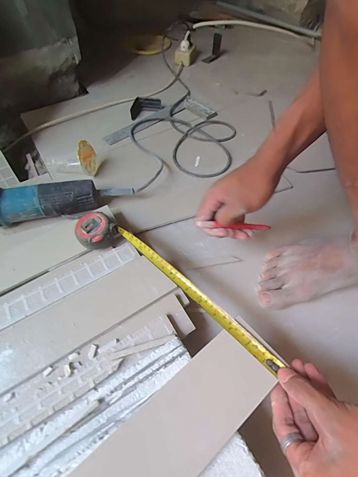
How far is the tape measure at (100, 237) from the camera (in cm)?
37.0
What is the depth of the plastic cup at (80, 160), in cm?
58.4
